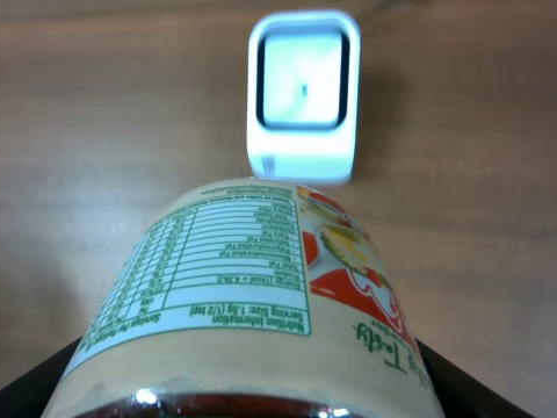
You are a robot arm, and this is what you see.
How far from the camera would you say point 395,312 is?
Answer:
about 3.0 inches
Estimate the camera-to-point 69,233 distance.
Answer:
about 15.1 inches
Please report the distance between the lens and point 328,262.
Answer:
about 2.9 inches
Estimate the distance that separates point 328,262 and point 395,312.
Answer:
about 0.7 inches
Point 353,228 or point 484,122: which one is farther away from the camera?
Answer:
point 484,122
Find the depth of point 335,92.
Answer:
about 12.0 inches
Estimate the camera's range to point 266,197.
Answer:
about 3.5 inches
